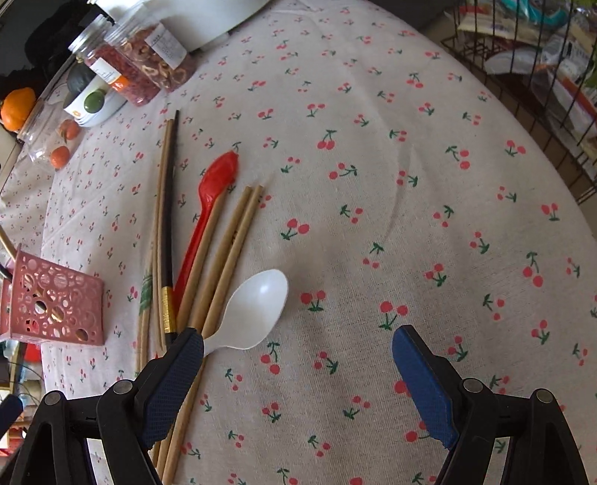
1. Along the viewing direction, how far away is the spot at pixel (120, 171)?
10.5 inches
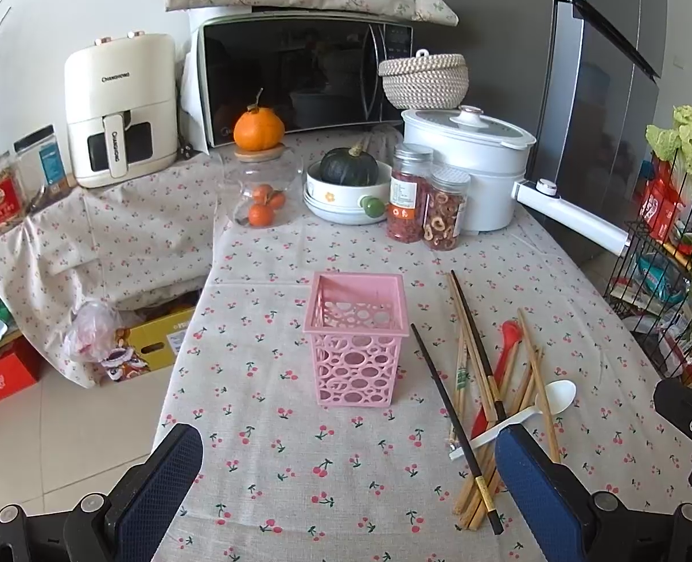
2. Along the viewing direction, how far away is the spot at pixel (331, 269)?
19.3 inches
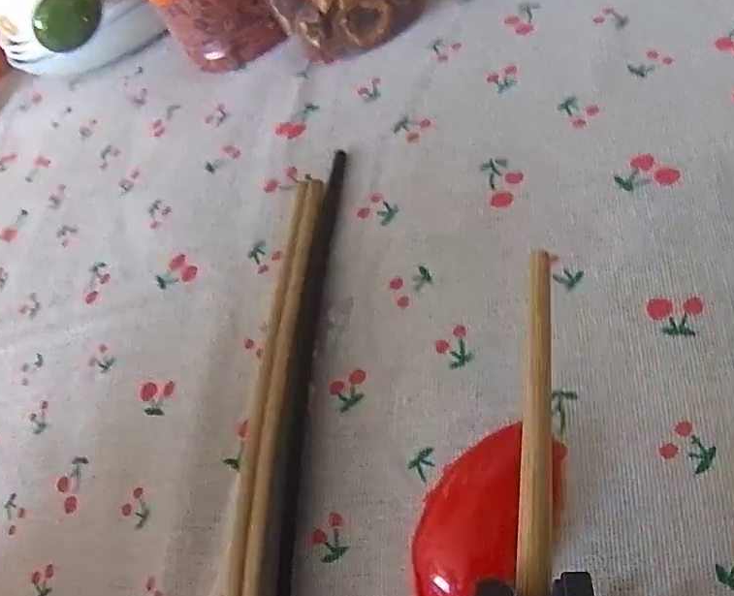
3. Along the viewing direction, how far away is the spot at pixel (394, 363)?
7.4 inches
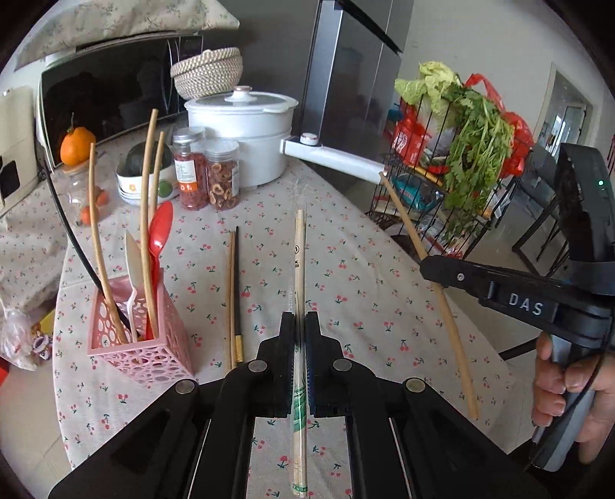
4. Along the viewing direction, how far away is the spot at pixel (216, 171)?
14.2 inches
